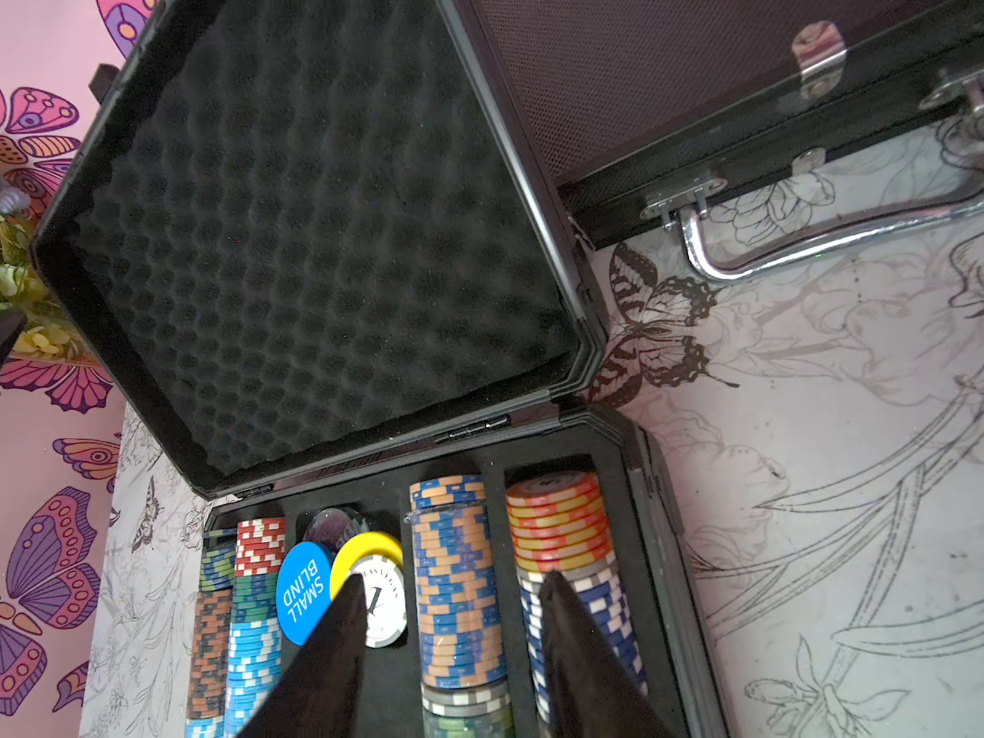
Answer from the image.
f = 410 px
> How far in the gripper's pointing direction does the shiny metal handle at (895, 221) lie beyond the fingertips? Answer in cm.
9.8
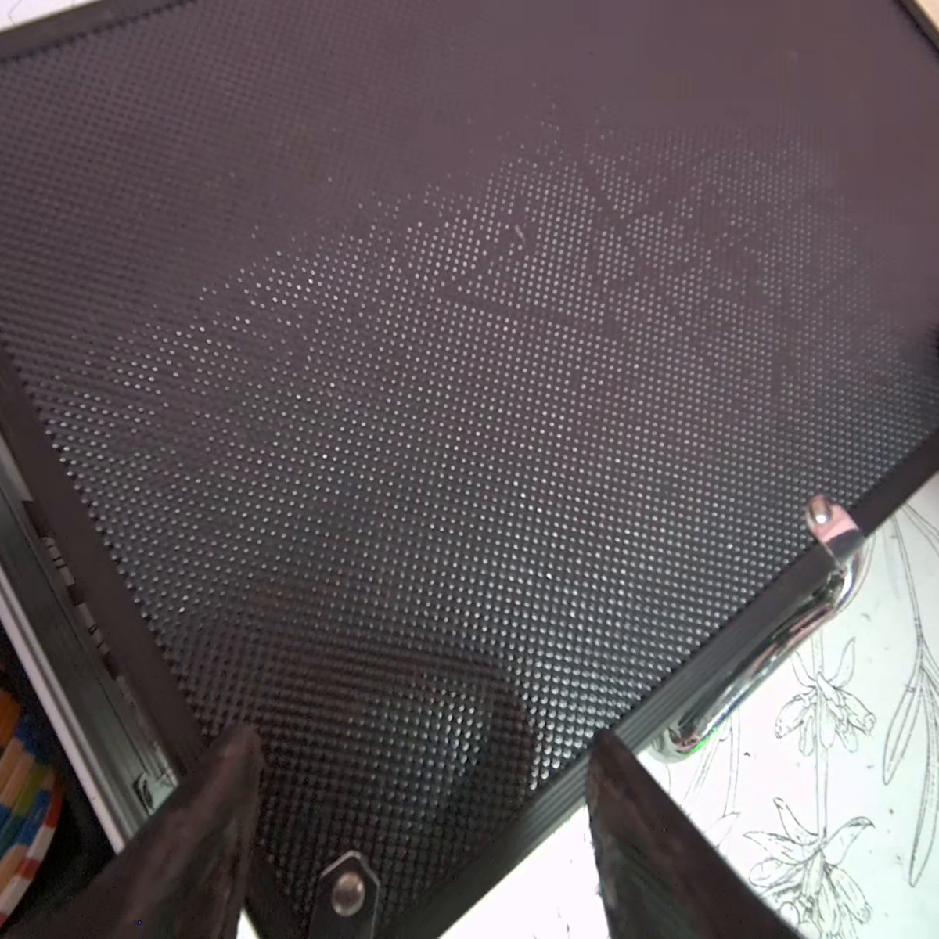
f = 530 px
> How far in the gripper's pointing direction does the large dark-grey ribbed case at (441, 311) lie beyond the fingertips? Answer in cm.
6.2
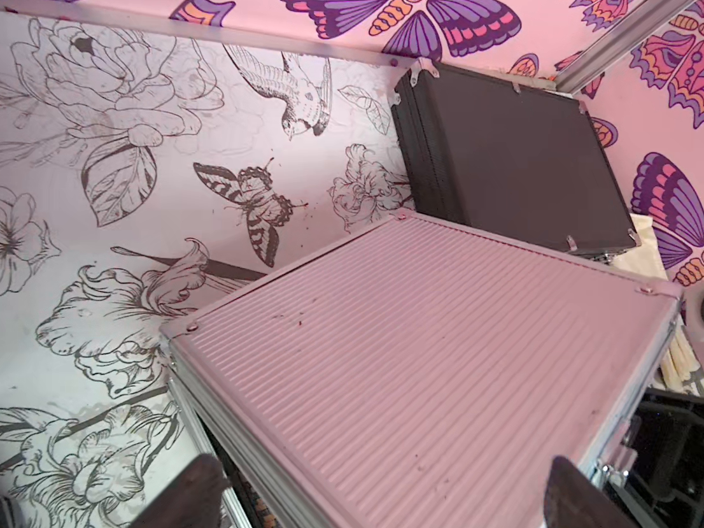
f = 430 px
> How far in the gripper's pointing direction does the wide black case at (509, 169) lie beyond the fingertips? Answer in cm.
36.3
